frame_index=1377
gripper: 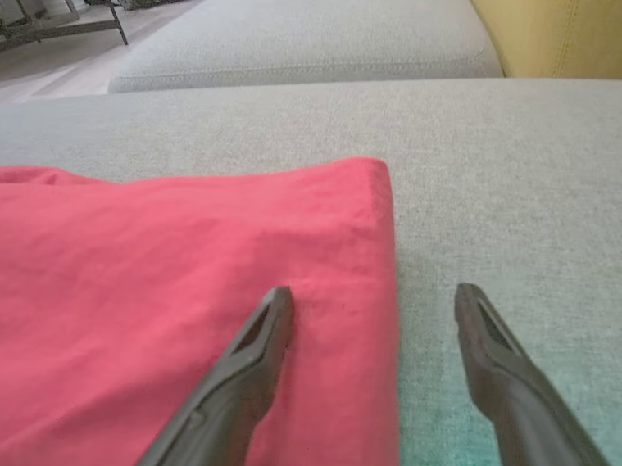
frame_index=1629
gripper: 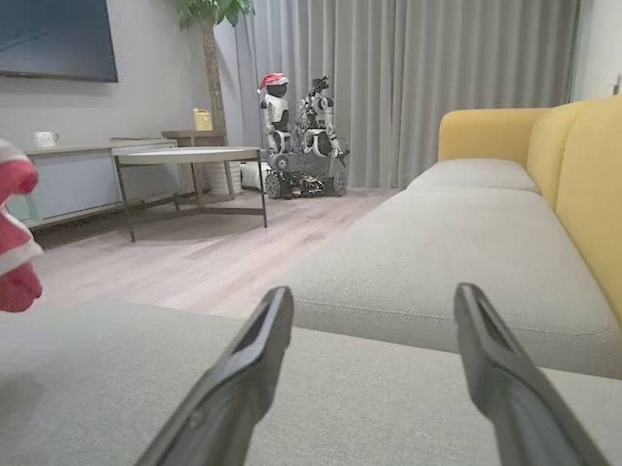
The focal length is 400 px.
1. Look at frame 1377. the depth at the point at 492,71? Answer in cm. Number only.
51.7
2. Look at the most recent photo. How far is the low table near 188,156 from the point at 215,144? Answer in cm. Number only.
122.4
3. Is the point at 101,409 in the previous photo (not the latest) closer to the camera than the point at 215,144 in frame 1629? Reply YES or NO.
YES
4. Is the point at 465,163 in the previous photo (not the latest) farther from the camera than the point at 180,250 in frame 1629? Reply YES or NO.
NO
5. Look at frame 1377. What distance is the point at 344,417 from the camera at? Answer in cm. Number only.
9.5
